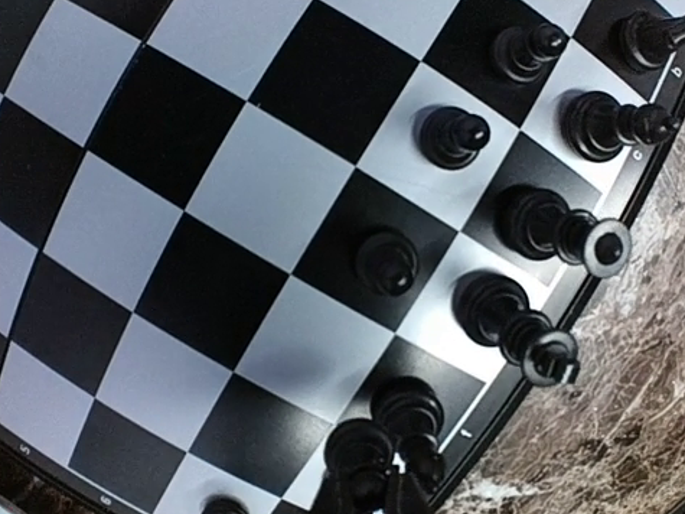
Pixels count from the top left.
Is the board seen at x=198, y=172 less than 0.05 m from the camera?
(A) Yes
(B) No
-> (B)
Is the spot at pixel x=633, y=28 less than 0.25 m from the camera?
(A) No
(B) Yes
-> (B)
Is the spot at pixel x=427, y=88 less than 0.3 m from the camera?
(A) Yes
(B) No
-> (A)
